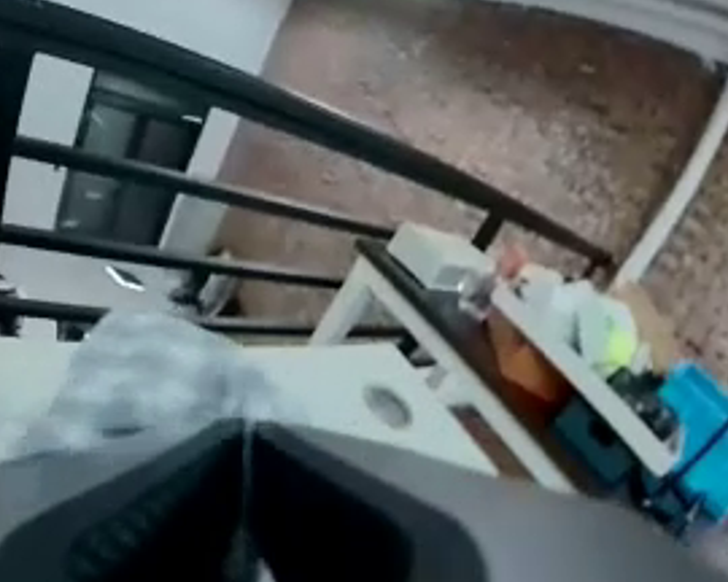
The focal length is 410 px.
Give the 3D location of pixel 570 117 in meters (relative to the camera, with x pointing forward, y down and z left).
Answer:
(2.708, -1.156, -1.506)

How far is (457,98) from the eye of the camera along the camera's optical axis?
3355 mm

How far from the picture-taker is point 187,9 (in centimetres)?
443.7

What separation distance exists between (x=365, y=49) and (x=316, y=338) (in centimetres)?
420.5

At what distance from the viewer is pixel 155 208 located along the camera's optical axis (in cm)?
637.4

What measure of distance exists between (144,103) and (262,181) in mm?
2349

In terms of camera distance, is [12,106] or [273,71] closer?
[12,106]

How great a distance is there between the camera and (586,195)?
264.2cm

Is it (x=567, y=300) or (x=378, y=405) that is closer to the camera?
(x=378, y=405)

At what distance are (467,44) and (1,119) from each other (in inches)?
147.24

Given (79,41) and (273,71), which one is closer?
(79,41)

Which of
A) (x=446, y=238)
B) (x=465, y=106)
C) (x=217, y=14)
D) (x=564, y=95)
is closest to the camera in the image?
(x=446, y=238)

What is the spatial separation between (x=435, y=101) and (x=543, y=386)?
337.3 centimetres

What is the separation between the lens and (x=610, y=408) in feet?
1.867

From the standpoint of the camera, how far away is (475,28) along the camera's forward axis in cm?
321.0

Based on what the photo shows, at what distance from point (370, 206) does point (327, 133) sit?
322.8 cm

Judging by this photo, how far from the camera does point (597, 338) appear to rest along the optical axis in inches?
25.27

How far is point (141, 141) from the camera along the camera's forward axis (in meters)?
5.553

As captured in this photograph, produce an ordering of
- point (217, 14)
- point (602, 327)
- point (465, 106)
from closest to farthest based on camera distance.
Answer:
point (602, 327) → point (465, 106) → point (217, 14)

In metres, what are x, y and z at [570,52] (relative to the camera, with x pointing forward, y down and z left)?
(2.677, -1.656, -1.606)

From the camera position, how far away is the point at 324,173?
4.497 m

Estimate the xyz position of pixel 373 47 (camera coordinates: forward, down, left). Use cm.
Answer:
(406.6, -265.3, -21.6)

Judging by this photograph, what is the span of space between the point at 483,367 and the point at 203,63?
27.74 inches
